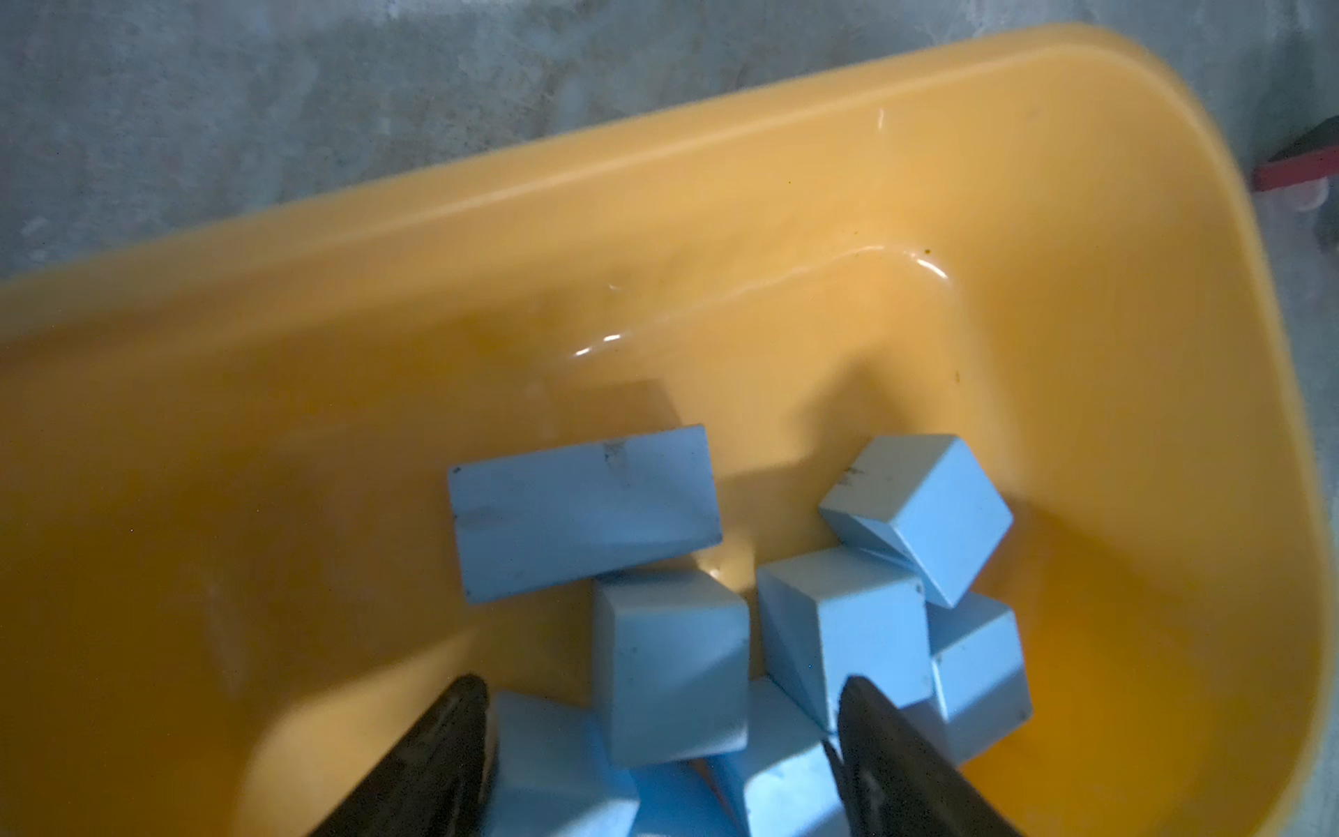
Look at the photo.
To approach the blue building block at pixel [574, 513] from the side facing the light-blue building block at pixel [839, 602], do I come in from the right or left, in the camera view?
Right
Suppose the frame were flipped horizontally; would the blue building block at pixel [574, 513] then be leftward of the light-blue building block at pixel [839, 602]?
No
